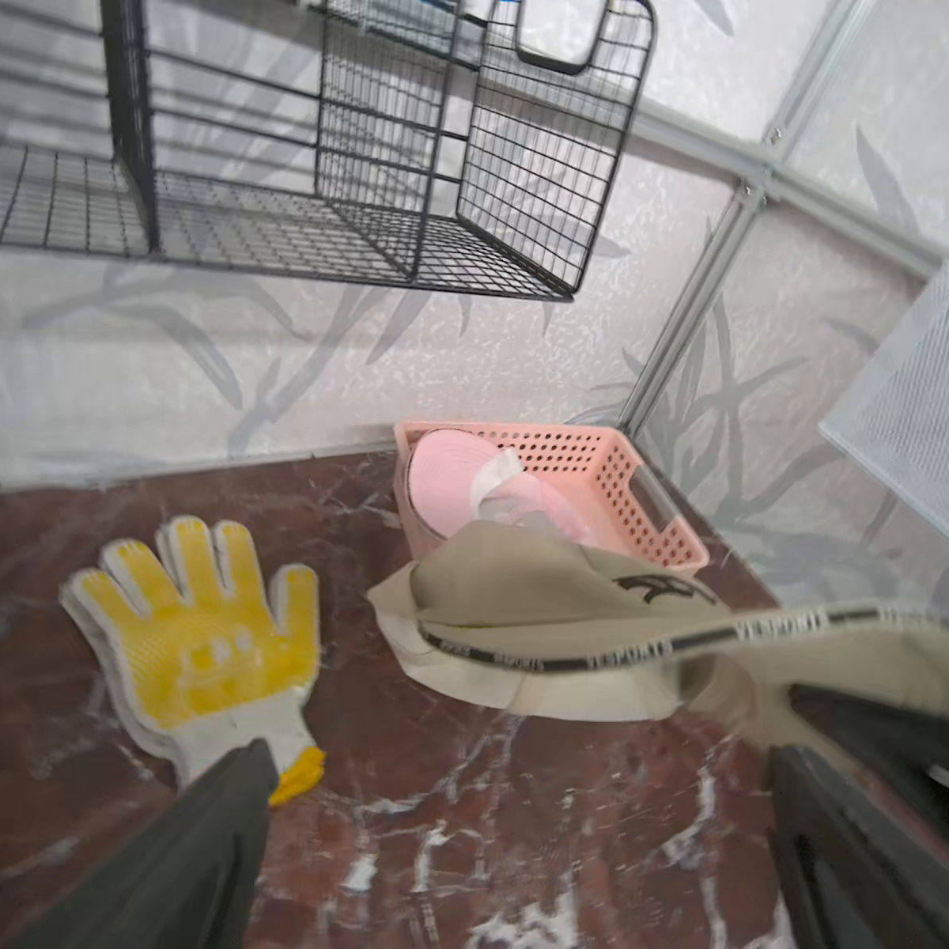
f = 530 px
Where does the yellow glove @ column 206, row 633 sit laterally compared with the fingertips (metres)?
0.231 m left
Along the approach vector, what's the offset from the TCP to the yellow glove @ column 206, row 633 (metres)?
0.240 m
